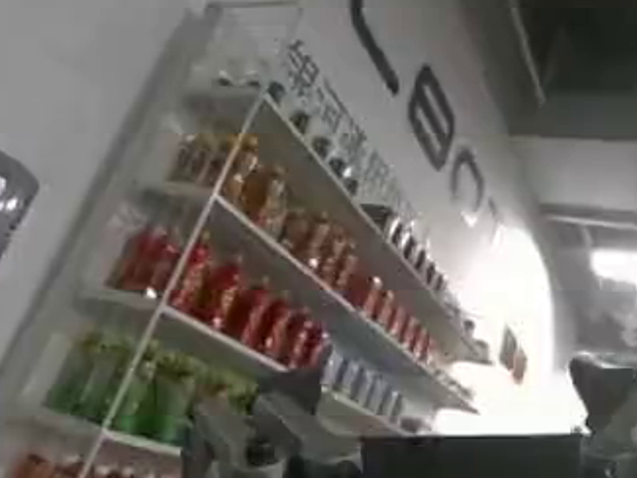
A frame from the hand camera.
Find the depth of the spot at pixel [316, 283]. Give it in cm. Roughly 223.1 centimeters
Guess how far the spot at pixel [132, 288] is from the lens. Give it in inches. Roughly 73.2 inches
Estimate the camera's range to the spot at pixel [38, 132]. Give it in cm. Roughly 173.7 centimeters
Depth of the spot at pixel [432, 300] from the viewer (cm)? Roughly 323.8 centimeters
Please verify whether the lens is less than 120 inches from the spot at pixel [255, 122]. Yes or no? Yes
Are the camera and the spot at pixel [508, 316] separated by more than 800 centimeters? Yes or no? No
